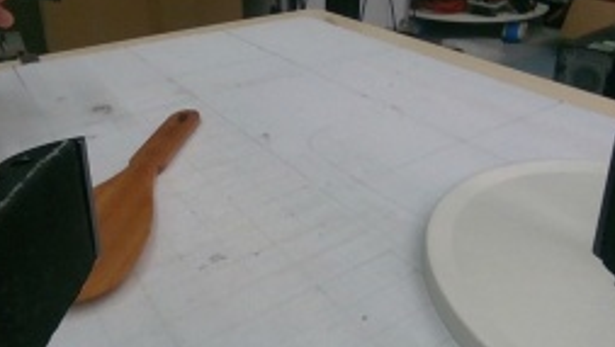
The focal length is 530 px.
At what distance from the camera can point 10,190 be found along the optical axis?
0.067m

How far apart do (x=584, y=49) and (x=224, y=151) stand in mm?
1476

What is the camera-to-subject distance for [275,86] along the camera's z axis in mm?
500

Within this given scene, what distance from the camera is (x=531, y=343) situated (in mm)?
214

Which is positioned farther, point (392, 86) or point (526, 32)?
point (526, 32)

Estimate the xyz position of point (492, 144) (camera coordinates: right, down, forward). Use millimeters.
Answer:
(134, -22, 390)

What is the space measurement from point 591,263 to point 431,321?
0.276 ft

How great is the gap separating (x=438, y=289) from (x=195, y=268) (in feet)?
0.391

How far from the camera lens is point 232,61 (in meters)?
0.565

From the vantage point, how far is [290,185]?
34.2 cm

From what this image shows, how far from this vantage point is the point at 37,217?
0.236 feet

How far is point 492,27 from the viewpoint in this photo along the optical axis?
287.5cm

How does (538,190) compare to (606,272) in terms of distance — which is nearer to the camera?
(606,272)

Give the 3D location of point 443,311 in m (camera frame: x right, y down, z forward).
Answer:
(0.059, 0.060, 0.239)

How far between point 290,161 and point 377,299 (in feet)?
0.466

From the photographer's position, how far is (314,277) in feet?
0.872

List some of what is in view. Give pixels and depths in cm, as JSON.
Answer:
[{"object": "spatula", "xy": [132, 197], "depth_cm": 32.0}]
